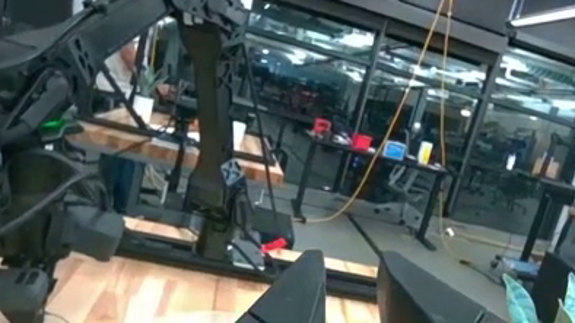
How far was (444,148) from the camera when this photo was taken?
15.280 feet

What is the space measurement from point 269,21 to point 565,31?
2.902 m

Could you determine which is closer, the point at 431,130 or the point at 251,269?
the point at 251,269

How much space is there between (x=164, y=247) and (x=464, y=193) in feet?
14.709

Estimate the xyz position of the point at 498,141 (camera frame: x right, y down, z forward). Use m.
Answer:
(2.137, -0.208, 4.700)

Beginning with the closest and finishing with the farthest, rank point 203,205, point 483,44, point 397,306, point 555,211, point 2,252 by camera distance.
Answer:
point 397,306
point 2,252
point 203,205
point 555,211
point 483,44

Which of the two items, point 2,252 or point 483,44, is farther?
point 483,44

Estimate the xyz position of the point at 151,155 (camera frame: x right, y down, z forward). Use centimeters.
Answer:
(-47.3, -1.8, 169.8)

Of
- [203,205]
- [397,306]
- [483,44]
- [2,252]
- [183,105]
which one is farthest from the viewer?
[483,44]

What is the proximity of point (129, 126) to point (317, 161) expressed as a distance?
114.58 inches

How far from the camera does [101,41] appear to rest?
1.509 feet

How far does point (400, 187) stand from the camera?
4.688 m

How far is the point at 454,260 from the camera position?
398.7cm

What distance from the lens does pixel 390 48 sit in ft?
15.189

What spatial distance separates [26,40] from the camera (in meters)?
0.431

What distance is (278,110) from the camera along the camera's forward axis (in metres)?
4.693

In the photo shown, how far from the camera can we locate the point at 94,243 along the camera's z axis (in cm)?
46.2

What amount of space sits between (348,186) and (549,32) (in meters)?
2.486

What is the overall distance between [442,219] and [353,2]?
7.620 ft

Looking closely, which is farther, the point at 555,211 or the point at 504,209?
the point at 504,209

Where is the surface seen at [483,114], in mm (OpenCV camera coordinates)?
(1968, -467, 4673)

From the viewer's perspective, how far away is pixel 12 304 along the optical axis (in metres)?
0.418

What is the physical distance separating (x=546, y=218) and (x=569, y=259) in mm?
554
